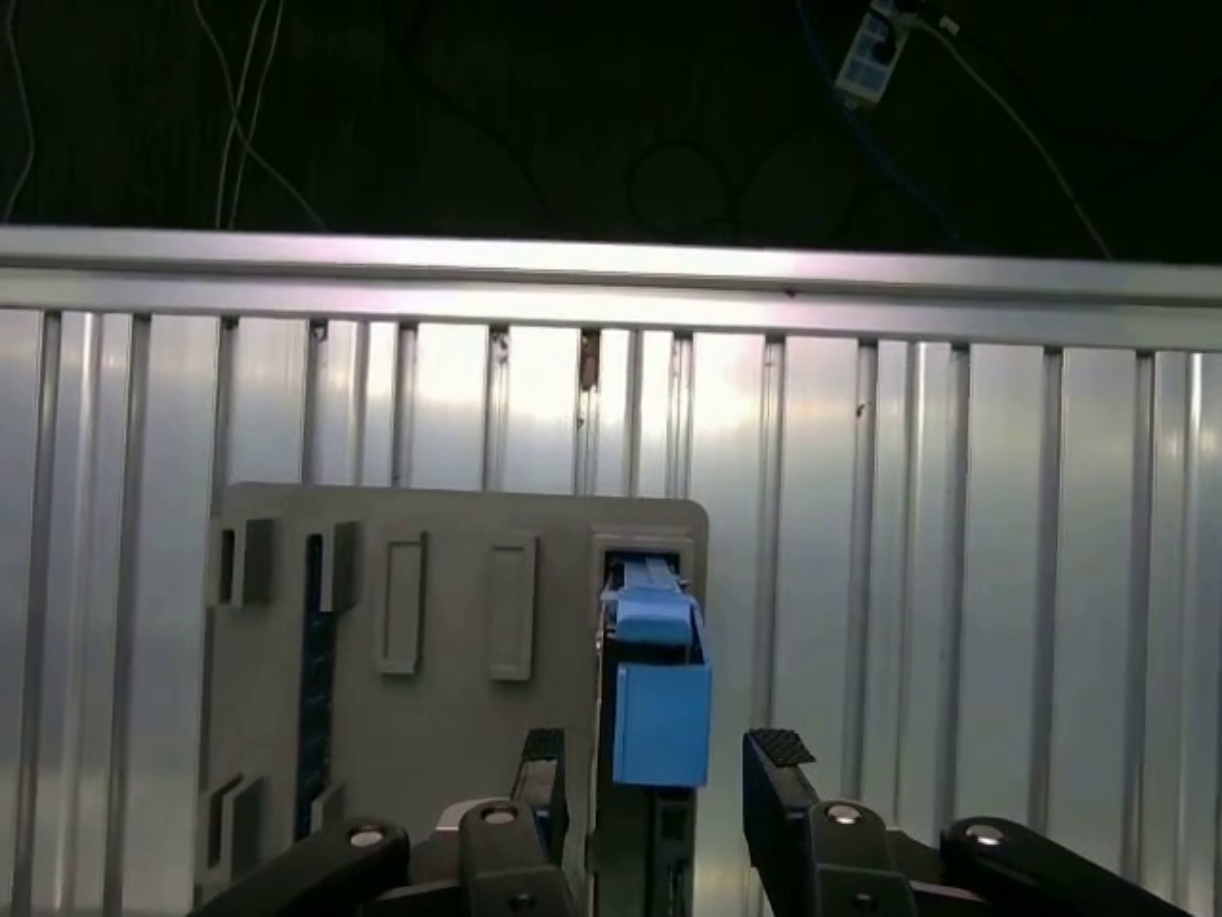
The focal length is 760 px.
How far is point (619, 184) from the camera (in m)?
1.17
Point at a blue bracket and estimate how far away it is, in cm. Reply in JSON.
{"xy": [663, 696], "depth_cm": 16.6}
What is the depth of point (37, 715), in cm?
33.1
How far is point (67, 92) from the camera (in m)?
1.21
